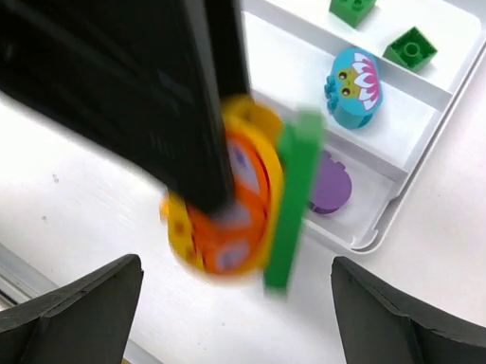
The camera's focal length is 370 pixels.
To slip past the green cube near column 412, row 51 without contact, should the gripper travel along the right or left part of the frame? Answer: Left
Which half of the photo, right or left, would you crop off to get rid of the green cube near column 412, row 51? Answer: Right
